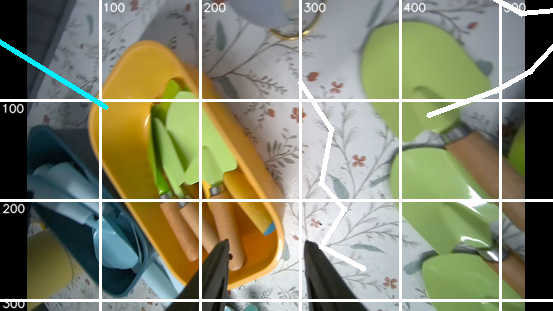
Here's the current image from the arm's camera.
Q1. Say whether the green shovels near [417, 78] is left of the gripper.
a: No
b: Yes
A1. a: No

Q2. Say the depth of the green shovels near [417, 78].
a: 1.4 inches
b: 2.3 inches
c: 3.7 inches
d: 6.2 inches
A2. d: 6.2 inches

